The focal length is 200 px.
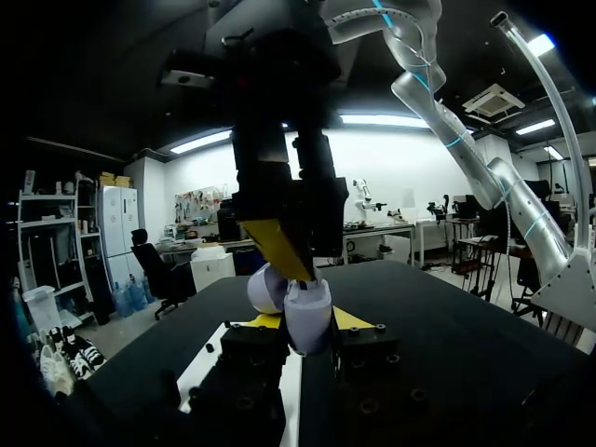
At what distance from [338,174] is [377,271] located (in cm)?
272.6

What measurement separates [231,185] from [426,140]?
374.3 centimetres

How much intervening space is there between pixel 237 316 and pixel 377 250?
3005 millimetres

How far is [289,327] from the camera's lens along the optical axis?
3.94 inches

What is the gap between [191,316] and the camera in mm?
367

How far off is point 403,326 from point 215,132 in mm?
3290

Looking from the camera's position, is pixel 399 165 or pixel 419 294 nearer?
pixel 419 294

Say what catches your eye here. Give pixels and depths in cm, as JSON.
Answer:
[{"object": "case", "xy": [307, 312], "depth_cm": 9.5}]

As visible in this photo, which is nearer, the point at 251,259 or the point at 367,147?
the point at 251,259

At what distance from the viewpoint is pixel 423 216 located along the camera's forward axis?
3.06 metres

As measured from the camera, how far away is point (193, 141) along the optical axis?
8.261 feet

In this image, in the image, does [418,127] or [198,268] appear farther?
[418,127]

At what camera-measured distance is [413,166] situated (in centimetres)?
306.2

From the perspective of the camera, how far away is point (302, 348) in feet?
0.32

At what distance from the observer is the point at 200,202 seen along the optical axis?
3.08m

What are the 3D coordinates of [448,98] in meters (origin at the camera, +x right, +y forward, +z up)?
(2.636, 2.394, 2.632)

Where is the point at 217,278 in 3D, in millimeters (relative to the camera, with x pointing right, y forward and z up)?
(-1075, 2025, -506)

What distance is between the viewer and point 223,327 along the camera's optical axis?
31.2 cm
